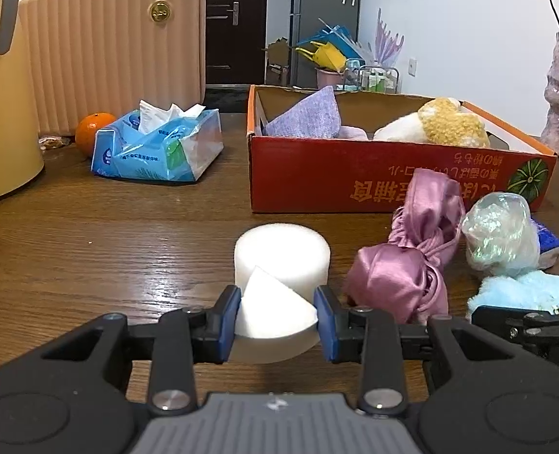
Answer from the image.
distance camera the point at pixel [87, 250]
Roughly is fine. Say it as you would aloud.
Ten inches.

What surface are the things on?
A dark brown wooden table

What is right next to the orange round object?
A blue tissue pack

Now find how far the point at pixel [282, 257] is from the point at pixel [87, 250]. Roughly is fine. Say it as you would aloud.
Six inches.

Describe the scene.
A black gripper reaches over a dark wooden table toward white rounded objects. Behind them is a red box with items inside, and crumpled purple and white things lie to the right. A blue tissue pack and an orange round object sit at the back left.

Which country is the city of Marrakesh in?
Marrakesh is in Morocco.

